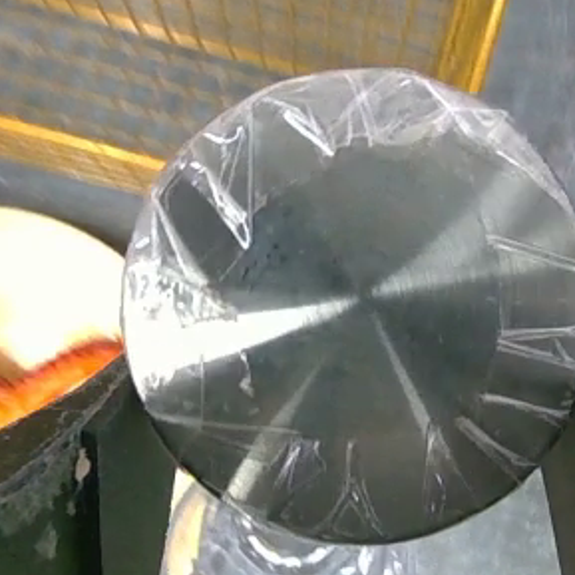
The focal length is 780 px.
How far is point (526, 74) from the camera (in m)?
0.371
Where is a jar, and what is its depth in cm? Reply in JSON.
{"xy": [359, 299], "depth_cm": 10.8}
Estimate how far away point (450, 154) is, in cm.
11.2
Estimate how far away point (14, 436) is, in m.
0.094
